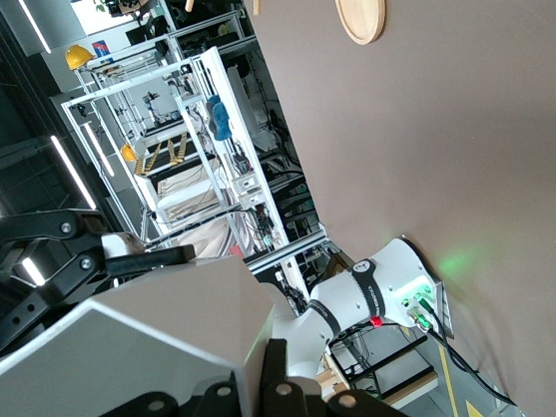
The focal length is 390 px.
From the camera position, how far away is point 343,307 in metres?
0.831

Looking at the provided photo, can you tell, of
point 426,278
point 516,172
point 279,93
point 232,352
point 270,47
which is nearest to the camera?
point 232,352

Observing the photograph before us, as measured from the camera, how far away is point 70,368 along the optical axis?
0.481 feet

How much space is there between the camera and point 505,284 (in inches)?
23.01

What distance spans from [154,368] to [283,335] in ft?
2.131

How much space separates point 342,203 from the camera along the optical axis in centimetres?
120.0

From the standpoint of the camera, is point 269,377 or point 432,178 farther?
point 432,178

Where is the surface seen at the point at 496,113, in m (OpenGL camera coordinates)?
(0.269, 0.117, -0.467)

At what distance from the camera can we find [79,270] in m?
0.216

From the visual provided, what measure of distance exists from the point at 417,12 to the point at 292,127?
86.6 cm

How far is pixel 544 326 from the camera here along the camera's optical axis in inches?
21.13

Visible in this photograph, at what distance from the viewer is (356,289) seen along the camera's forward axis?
84.3cm

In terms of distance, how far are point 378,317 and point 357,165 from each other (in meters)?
0.379

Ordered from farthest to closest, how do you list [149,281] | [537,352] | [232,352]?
1. [537,352]
2. [149,281]
3. [232,352]

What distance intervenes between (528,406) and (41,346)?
2.632 feet

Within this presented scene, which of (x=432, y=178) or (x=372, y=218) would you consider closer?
(x=432, y=178)

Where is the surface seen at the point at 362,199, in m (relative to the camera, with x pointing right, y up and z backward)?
(0.226, 0.025, -1.022)

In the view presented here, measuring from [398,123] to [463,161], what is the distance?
16.6 cm

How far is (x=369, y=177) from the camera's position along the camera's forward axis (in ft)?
3.014

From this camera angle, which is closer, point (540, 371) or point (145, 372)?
point (145, 372)

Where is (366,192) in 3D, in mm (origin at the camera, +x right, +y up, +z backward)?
(226, 42, -978)

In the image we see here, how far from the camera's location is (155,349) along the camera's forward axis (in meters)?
0.171

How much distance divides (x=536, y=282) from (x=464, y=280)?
0.593 ft
